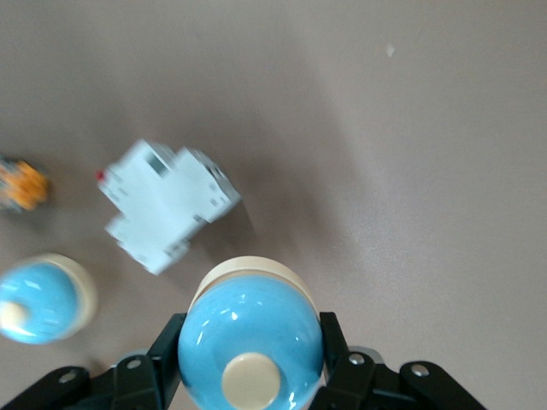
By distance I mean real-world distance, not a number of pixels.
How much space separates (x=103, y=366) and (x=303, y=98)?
26.1cm

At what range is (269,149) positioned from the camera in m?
0.235

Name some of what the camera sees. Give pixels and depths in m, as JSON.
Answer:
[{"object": "blue bell", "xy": [248, 342], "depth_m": 0.117}]

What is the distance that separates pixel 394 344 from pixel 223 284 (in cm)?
16.6

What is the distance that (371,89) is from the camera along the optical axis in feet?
0.734

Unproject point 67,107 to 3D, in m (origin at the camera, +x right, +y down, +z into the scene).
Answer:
(-0.156, -0.075, 0.247)

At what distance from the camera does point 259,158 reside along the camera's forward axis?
0.236 m

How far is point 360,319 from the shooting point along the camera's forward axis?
0.240m

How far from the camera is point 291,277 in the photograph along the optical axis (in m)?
0.147

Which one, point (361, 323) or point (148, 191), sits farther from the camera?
point (361, 323)

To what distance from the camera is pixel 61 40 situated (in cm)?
24.2

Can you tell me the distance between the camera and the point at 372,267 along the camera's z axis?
23.5cm

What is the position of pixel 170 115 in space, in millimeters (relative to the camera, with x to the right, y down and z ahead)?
(-76, -66, 239)

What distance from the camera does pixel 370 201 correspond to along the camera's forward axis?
0.758ft

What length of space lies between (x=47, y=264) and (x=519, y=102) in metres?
0.350

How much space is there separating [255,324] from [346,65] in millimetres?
182
